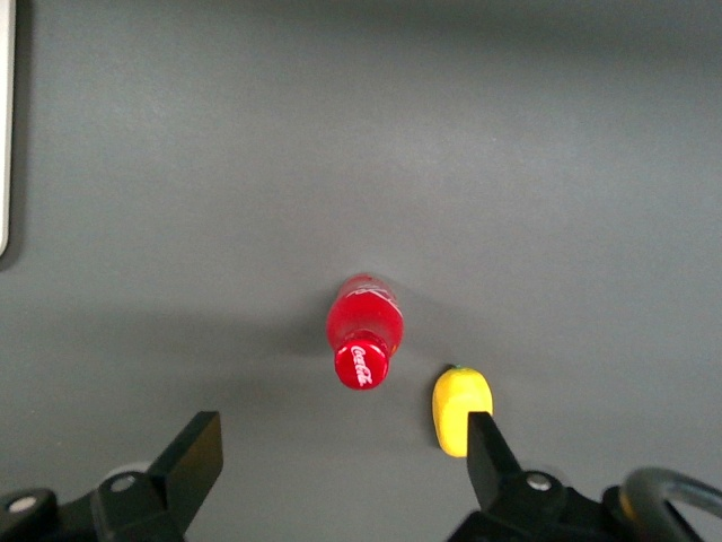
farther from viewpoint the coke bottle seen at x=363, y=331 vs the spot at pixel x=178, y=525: the coke bottle seen at x=363, y=331
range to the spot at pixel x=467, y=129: 38.1 cm
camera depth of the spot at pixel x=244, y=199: 38.7 cm
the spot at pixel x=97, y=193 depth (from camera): 38.7 cm
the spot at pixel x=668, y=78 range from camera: 37.6 cm
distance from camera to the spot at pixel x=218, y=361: 40.4 cm
